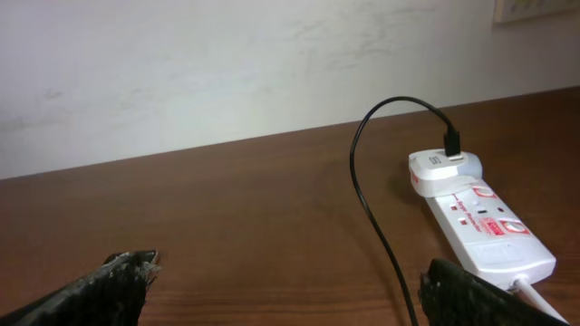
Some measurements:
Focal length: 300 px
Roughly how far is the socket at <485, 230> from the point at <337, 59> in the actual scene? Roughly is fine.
16 inches
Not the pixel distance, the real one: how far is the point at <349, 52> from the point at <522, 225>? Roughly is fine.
16 inches
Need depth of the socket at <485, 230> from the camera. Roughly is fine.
11 inches
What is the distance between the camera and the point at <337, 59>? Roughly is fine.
22 inches
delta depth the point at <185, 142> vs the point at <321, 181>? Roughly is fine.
9 inches
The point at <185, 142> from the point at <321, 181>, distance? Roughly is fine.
14 inches
